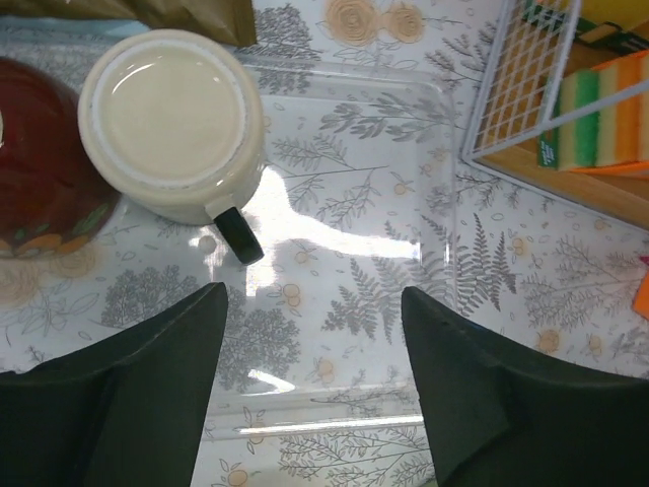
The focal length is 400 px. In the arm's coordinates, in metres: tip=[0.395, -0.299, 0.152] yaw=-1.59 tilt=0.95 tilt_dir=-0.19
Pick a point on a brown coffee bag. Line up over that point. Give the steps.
Brown coffee bag: pixel (226, 20)
Spot straight below the gripper: (271, 283)
Gap right in the picture ≈ -0.034 m
Gap up in the picture ≈ 0.159 m
Picture right, in the arm's axes = (cos(yaw), sin(yaw)) = (cos(-1.59), sin(-1.59)) = (-0.019, -1.000)
Picture up, in the arm's axes = (-sin(yaw), cos(yaw)) = (1.000, -0.019)
Move = gap right × picture right + gap up × picture up = -0.034 × (-0.019, -1.000) + 0.159 × (1.000, -0.019) = (0.160, 0.031) m
Goal = tip + move = (0.395, -0.299) + (0.160, 0.031) = (0.555, -0.268) m
Length of the move = √(0.160² + 0.031²) = 0.163 m
Already lined up (within 0.02 m)? 0.163 ≥ 0.02, so no
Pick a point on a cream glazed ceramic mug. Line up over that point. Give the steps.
Cream glazed ceramic mug: pixel (172, 114)
Spot straight below the gripper: (271, 283)
Gap right in the picture ≈ -0.057 m
Gap up in the picture ≈ 0.080 m
Picture right, in the arm's axes = (cos(yaw), sin(yaw)) = (cos(-1.59), sin(-1.59)) = (-0.019, -1.000)
Picture up, in the arm's axes = (-sin(yaw), cos(yaw)) = (1.000, -0.019)
Move = gap right × picture right + gap up × picture up = -0.057 × (-0.019, -1.000) + 0.080 × (1.000, -0.019) = (0.081, 0.055) m
Goal = tip + move = (0.395, -0.299) + (0.081, 0.055) = (0.476, -0.244) m
Length of the move = √(0.081² + 0.055²) = 0.098 m
Already lined up (within 0.02 m)? 0.098 ≥ 0.02, so no
